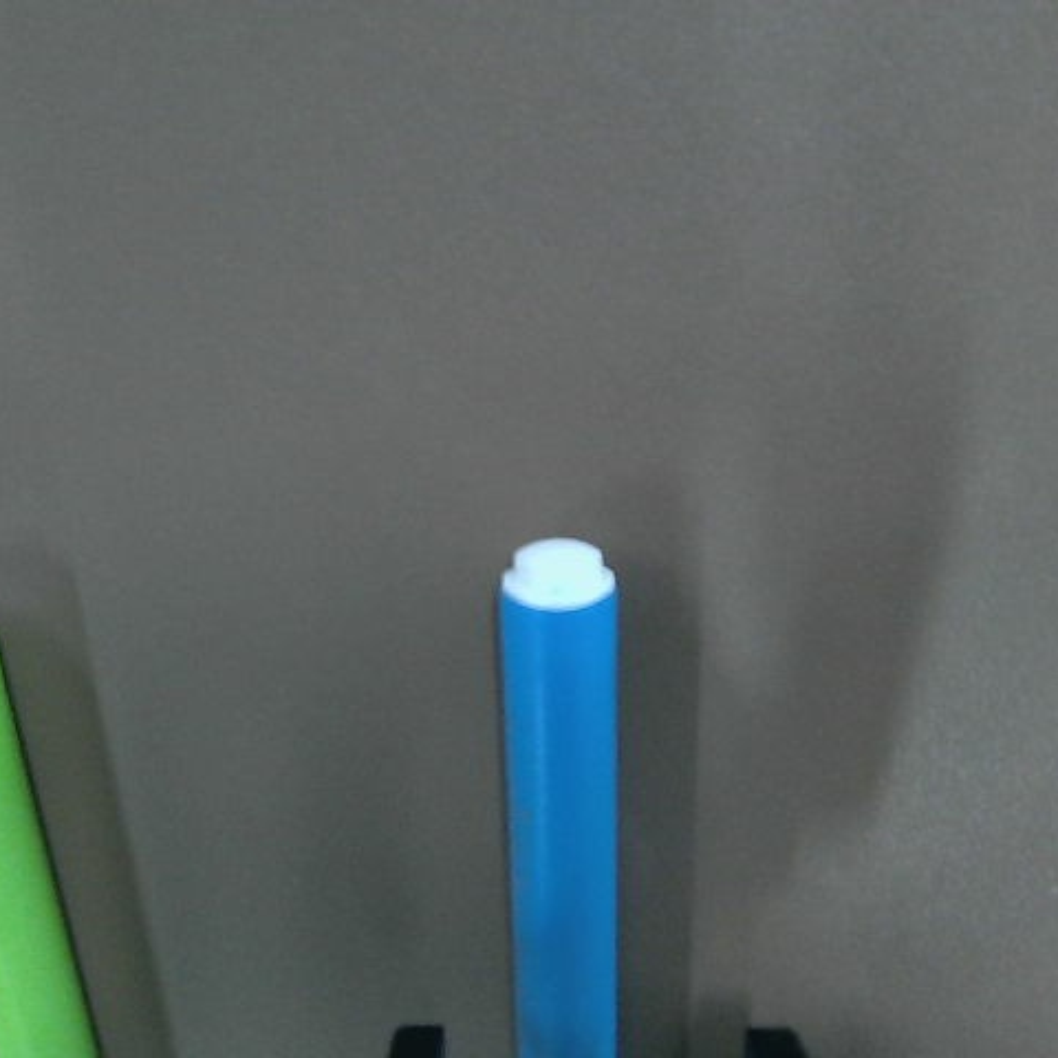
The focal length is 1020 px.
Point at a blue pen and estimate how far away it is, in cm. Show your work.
Position in the image: (556, 589)
Opposite edges: (508, 797), (616, 797)
Apparent size = 616 - 508 = 108 px
Physical size: about 1.5 cm
Distance = focal length * physical size / apparent size = 1020 * 1.5 / 108 = 14.2 cm
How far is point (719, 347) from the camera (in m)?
0.136
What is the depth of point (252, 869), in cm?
16.6
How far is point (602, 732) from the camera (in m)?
0.142
